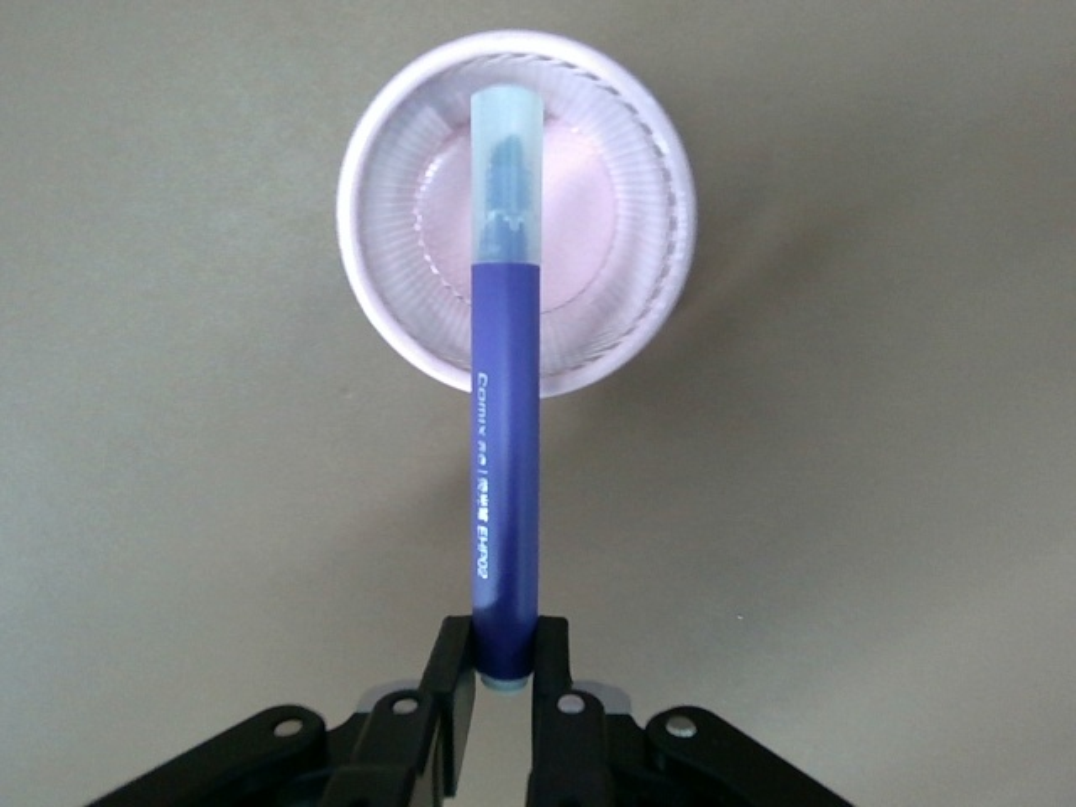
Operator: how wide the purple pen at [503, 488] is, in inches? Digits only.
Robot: 0.6
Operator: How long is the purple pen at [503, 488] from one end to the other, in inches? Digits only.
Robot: 5.1
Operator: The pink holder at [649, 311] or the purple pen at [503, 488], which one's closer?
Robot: purple pen
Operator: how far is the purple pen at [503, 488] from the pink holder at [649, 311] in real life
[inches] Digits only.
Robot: 2.6
